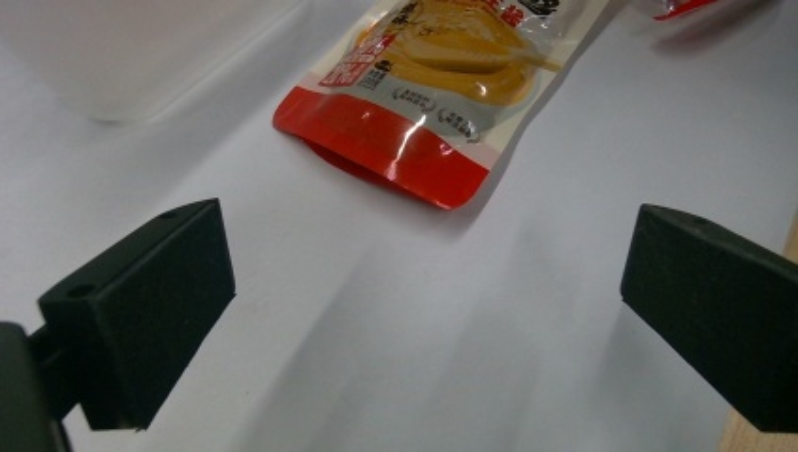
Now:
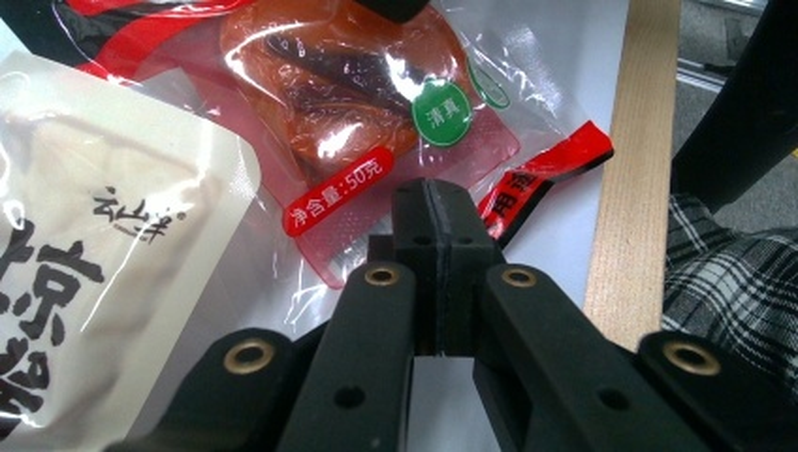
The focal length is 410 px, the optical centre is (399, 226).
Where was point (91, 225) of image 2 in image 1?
out of view
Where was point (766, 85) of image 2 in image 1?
out of view
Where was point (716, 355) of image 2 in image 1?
on the gripper
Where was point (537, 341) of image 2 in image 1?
on the gripper
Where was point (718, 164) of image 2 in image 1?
out of view
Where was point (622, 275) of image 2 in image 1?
out of view
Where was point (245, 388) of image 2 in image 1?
on the gripper
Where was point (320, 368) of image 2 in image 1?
on the gripper
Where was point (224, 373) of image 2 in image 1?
on the gripper
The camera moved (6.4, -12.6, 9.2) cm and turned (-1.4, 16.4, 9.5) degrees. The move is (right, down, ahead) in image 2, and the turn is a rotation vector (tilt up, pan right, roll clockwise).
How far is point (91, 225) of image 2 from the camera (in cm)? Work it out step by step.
Same point in image 1: out of view, so can't triangulate
Depth ≈ 9.1 cm
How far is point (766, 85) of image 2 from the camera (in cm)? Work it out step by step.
Same point in image 1: out of view, so can't triangulate
Depth ≈ 27.3 cm
